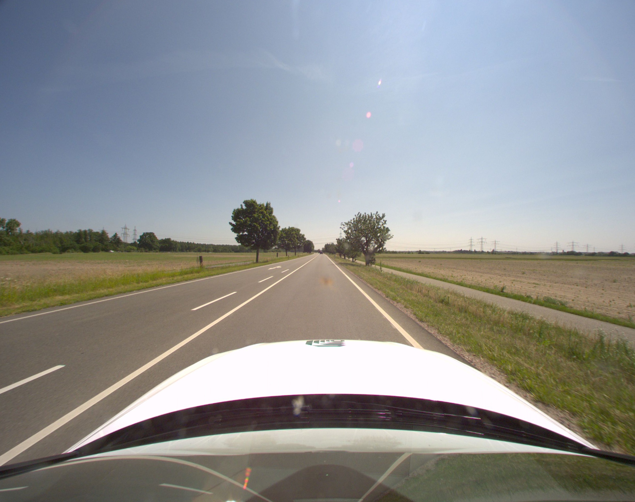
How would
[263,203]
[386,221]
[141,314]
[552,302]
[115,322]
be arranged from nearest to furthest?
1. [115,322]
2. [141,314]
3. [552,302]
4. [386,221]
5. [263,203]

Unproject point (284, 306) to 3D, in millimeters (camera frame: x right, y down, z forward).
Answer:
(-1081, 1584, 6771)

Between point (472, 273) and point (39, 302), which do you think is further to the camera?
point (472, 273)

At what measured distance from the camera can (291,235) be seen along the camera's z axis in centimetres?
6808

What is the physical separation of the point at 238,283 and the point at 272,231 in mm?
26472

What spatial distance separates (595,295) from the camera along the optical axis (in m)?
14.7

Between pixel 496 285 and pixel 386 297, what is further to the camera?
pixel 496 285

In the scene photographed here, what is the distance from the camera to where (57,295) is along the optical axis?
8656mm

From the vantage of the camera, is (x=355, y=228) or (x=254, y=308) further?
(x=355, y=228)

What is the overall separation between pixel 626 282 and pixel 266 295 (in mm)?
30814

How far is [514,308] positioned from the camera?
975 centimetres

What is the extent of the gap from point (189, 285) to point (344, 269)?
11604 millimetres

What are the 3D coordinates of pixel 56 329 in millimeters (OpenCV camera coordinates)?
(-5494, 1637, 4920)

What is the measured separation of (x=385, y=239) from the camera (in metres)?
27.6

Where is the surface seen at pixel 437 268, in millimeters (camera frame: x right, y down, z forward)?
(18394, 2966, 37943)

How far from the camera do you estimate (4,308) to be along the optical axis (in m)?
6.93

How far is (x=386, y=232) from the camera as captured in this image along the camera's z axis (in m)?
27.7

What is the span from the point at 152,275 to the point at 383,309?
1331cm

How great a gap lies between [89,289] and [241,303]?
778cm

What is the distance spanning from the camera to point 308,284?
1124cm

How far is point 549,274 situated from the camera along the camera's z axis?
27.8 m

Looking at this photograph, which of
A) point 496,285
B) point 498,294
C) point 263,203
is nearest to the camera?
point 498,294

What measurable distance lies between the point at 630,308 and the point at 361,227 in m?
24.1
